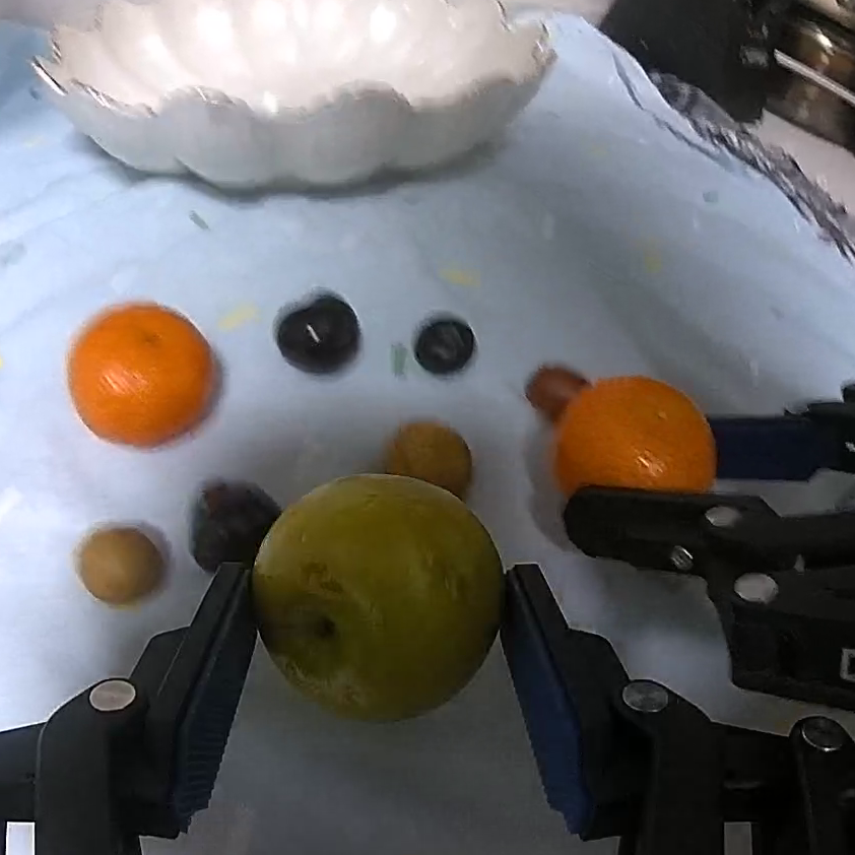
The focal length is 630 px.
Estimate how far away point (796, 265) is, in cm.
29.0
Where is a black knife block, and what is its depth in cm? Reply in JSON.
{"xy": [680, 15], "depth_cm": 40.5}
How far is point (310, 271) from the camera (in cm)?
24.8
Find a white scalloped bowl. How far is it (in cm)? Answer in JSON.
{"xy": [376, 102], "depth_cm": 21.4}
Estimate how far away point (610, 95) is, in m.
0.414
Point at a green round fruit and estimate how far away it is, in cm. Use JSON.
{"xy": [376, 574], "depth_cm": 9.9}
